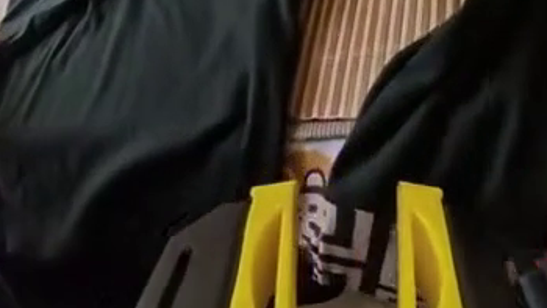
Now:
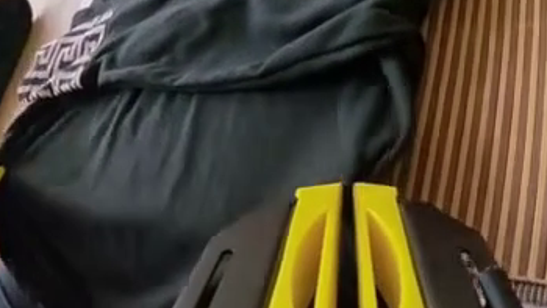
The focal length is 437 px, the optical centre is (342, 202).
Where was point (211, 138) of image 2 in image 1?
[123, 65]
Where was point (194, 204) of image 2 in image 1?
[109, 117]
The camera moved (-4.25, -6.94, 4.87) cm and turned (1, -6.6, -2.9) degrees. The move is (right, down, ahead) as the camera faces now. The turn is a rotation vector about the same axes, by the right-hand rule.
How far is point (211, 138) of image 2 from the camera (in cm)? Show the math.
In image 1: (123, 65)
Lens distortion: too large to triangulate
Estimated depth ≈ 29.4 cm
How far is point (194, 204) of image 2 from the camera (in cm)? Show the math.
In image 1: (109, 117)
Lens distortion: too large to triangulate
Estimated depth ≈ 28.1 cm
